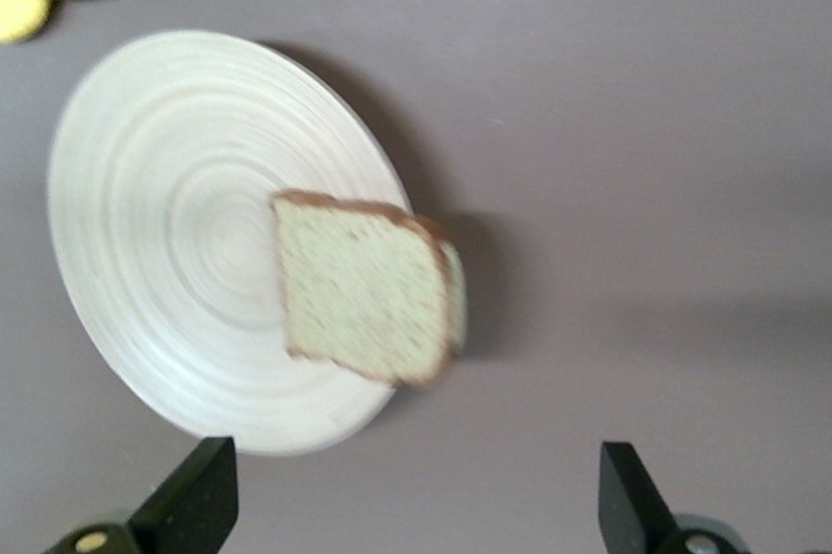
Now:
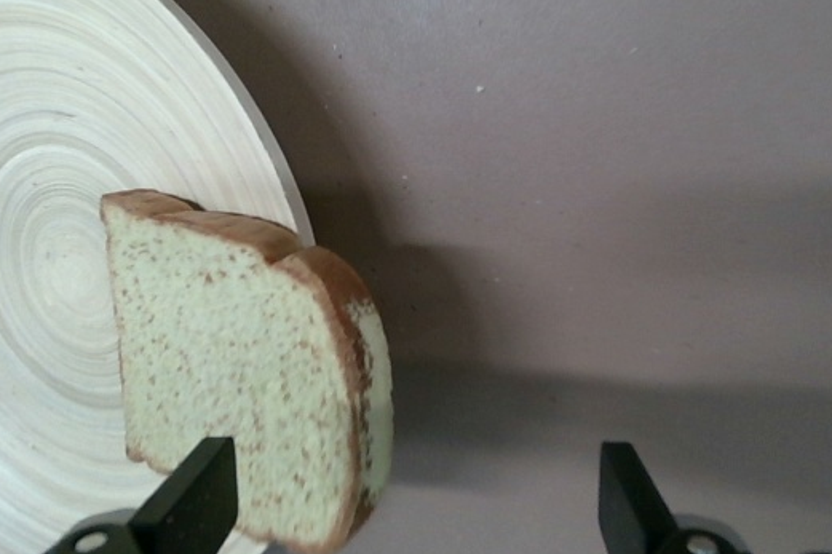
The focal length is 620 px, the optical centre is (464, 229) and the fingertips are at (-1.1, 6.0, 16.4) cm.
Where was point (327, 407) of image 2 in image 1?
[432, 298]
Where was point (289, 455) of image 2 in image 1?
[408, 328]
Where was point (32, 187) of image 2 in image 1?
[210, 191]
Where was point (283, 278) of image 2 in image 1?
[404, 231]
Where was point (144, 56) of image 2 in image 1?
[299, 109]
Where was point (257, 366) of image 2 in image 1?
[387, 281]
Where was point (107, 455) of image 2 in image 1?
[266, 361]
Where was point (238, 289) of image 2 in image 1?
[375, 241]
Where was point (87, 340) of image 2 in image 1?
[248, 288]
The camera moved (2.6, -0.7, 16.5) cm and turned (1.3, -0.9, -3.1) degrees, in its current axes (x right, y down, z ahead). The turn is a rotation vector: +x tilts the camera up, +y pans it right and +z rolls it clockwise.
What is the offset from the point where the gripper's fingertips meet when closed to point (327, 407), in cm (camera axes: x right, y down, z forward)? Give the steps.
Same point in image 1: (432, 298)
Lens distortion: small
Corrected for the turn = (432, 298) rotated by (-1.3, 0.9, 3.1) degrees = (438, 311)
Parallax in x = 438 − 327 = 111 px
Pixels from centre = 438 − 464 = -26 px
Depth = (focal length × move right − pixels from centre × move ahead) / parallax = (620 × 2.6 − (-26) × 16.5) / 111 = (1612 − (-429)) / 111 = 2041 / 111 = 18.4 cm
Right of the camera = (x − centre x) × depth / focal length = (327 − 464) × 18.4 / 620 = -4.1 cm
Down from the camera = (y − centre y) × depth / focal length = (407 − 229) × 18.4 / 620 = 5.3 cm
Offset = (right, down, depth) − fingertips = (-4.1, 5.3, 18.4) − (-1.1, 6.0, 16.4) = (-3.0, -0.7, 2.0) cm
Between the fingers? no
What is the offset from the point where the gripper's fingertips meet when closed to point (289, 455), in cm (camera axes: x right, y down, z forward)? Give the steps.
Same point in image 1: (408, 328)
Lens distortion: small
Corrected for the turn = (408, 328) rotated by (-1.3, 0.9, 3.1) degrees = (412, 339)
Parallax in x = 412 − 289 = 123 px
Pixels from centre = 412 − 464 = -52 px
Depth = (focal length × move right − pixels from centre × move ahead) / parallax = (620 × 2.6 − (-52) × 16.5) / 123 = (1612 − (-858)) / 123 = 2470 / 123 = 20.1 cm
Right of the camera = (x − centre x) × depth / focal length = (289 − 464) × 20.1 / 620 = -5.7 cm
Down from the camera = (y − centre y) × depth / focal length = (455 − 229) × 20.1 / 620 = 7.3 cm
Offset = (right, down, depth) − fingertips = (-5.7, 7.3, 20.1) − (-1.1, 6.0, 16.4) = (-4.6, 1.3, 3.7) cm
Between the fingers? no
